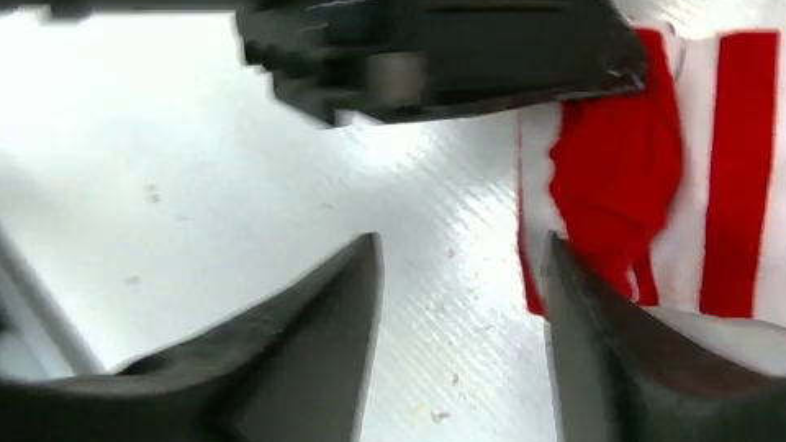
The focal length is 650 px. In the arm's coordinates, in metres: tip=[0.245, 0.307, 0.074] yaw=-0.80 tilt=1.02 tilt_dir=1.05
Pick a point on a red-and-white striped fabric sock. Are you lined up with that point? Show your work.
Red-and-white striped fabric sock: pixel (781, 184)
Going straight down, the gripper lands at: (553, 245)
Error right in the image ≈ 0.068 m
Error up in the image ≈ 0.017 m
Image right, in the arm's axes = (cos(yaw), sin(yaw)) = (cos(-0.80), sin(-0.80)) = (0.697, -0.717)
Image up, in the arm's axes = (-sin(yaw), cos(yaw)) = (0.717, 0.697)
Move = error right × image right + error up × image up = 0.068 × (0.697, -0.717) + 0.017 × (0.717, 0.697) = (0.060, -0.037) m
Target = tip + move = (0.245, 0.307) + (0.060, -0.037) = (0.305, 0.270) m
Length of the move = √(0.060² + (-0.037)²) = 0.070 m
Lined up (within 0.02 m)? 0.070 ≥ 0.02, so no
